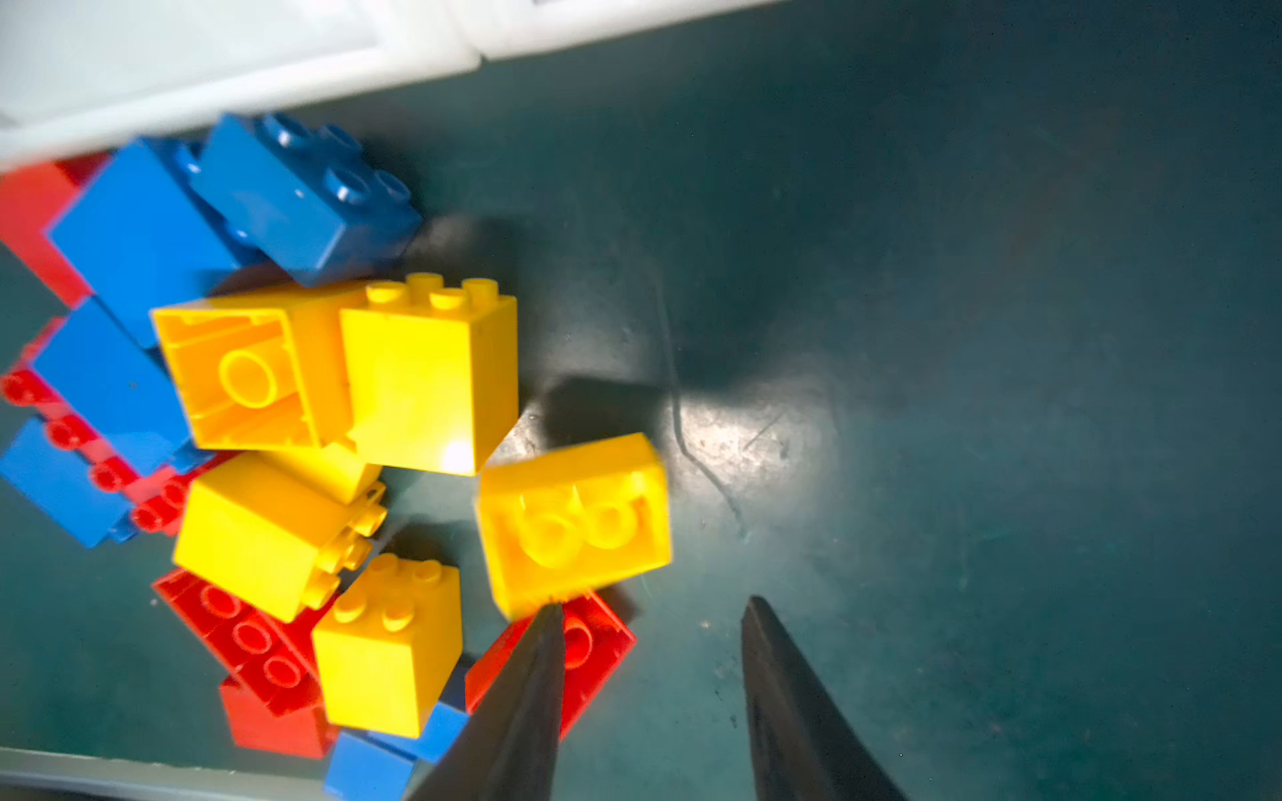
<question>If you traced a finger across the picture starting from its left side, would it hit the red lego at pixel (598, 638) after the blue lego at pixel (326, 212)?</question>
<answer>yes</answer>
<question>Cropping away the half of the image with the blue brick at pixel (153, 248), which half would be kept, right or left?</question>
<answer>right</answer>
<question>If this shot were printed on clear film and looked at from the back, would the red lego at pixel (598, 638) appear on the right or left of the blue brick at pixel (153, 248)?</question>
<answer>left</answer>
